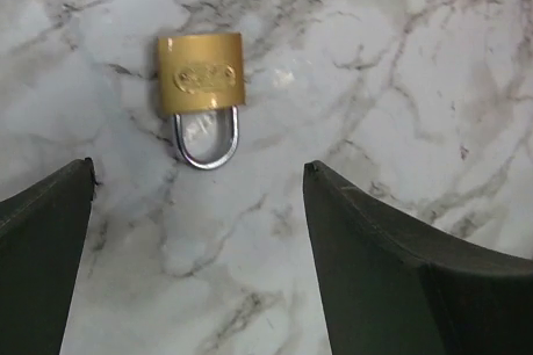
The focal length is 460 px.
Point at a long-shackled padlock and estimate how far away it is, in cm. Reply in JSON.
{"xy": [202, 69], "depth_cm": 18.5}
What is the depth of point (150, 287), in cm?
19.8
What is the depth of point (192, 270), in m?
0.205
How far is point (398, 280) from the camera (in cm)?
7.3
